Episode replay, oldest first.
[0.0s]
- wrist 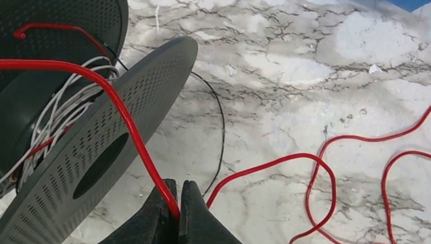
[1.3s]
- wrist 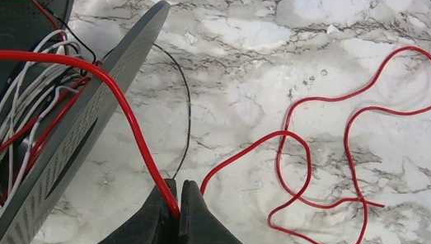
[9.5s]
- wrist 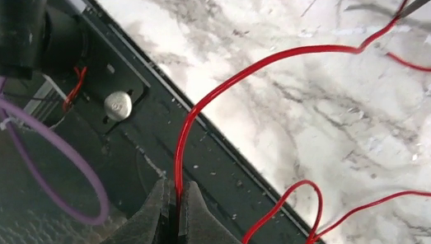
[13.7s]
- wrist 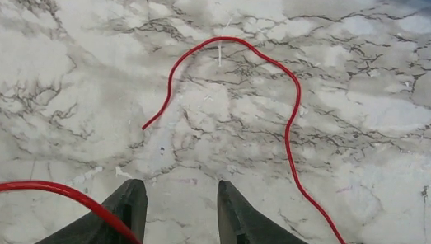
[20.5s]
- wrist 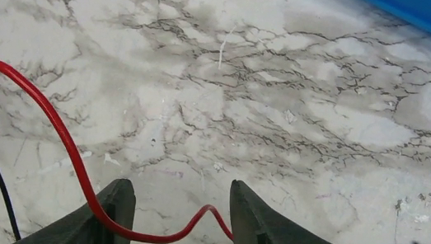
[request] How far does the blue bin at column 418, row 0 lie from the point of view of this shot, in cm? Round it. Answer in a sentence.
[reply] The camera's distance to the blue bin at column 418, row 0 comes out to 24 cm.
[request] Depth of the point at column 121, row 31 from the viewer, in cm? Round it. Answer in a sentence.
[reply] From where the picture was taken, the point at column 121, row 31 is about 34 cm away.
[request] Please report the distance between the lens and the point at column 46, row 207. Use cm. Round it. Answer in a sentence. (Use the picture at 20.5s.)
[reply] The distance between the lens and the point at column 46, row 207 is 32 cm.
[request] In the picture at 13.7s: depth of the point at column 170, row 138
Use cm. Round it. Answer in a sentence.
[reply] The camera's distance to the point at column 170, row 138 comes out to 30 cm.
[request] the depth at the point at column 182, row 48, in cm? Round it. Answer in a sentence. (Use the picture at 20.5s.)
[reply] Relative to the camera, the point at column 182, row 48 sits at a depth of 32 cm.
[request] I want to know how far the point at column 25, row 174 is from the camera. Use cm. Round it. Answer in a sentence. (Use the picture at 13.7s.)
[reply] From the look of it, the point at column 25, row 174 is 34 cm from the camera.
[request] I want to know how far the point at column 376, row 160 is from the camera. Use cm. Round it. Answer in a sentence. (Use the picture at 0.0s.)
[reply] The point at column 376, row 160 is at a depth of 32 cm.
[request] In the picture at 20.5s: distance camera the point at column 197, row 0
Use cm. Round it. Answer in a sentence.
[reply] The range from the camera to the point at column 197, row 0 is 33 cm.
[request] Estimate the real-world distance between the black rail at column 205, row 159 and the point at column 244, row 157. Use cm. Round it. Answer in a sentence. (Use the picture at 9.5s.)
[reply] From the black rail at column 205, row 159 to the point at column 244, row 157 it is 4 cm.
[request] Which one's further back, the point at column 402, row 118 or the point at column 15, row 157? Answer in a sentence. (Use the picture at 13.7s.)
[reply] Between the point at column 402, row 118 and the point at column 15, row 157, the object deeper in the scene is the point at column 15, row 157.
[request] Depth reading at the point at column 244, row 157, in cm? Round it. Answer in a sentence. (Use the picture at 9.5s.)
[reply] The camera is separated from the point at column 244, row 157 by 34 cm.
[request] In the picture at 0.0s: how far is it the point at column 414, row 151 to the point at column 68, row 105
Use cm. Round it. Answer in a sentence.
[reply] The point at column 414, row 151 and the point at column 68, row 105 sit about 28 cm from each other.
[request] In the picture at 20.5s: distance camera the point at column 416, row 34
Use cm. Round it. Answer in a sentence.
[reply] The point at column 416, row 34 is at a depth of 28 cm.
